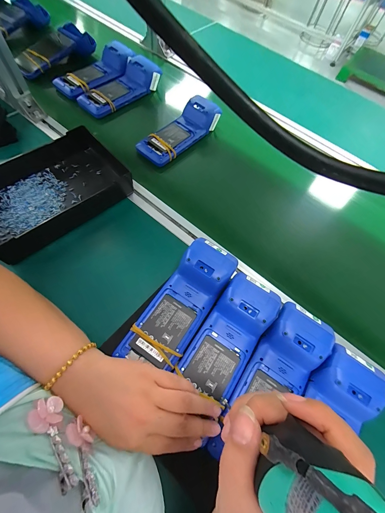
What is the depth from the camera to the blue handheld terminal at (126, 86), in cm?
58.8
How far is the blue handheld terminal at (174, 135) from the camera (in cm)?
53.8
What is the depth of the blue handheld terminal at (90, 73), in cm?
60.1
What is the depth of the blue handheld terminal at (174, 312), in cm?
34.1
